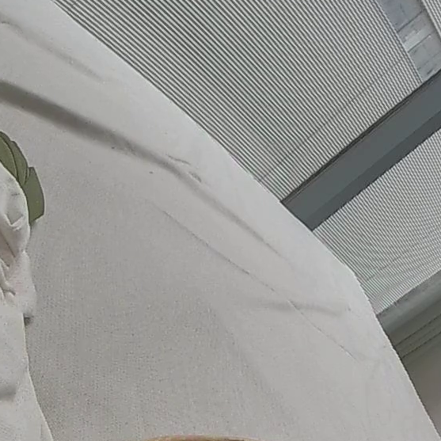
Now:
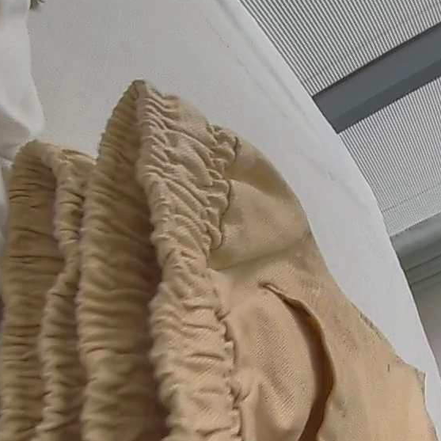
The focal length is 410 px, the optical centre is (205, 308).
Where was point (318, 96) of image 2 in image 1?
[300, 191]
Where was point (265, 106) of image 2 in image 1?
[227, 272]
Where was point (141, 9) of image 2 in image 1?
[108, 248]
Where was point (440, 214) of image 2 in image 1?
[429, 278]
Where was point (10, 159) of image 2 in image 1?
out of view
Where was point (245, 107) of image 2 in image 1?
[206, 292]
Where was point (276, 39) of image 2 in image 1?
[246, 150]
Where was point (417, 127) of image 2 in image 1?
[391, 205]
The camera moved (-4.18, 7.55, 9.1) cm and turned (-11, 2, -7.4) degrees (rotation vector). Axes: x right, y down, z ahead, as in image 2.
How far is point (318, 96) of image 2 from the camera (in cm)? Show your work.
Same point in image 1: (300, 191)
Lens distortion: too large to triangulate
Depth ≈ 130.9 cm
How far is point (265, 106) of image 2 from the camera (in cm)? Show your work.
Same point in image 1: (227, 272)
Lens distortion: too large to triangulate
Depth ≈ 40.8 cm
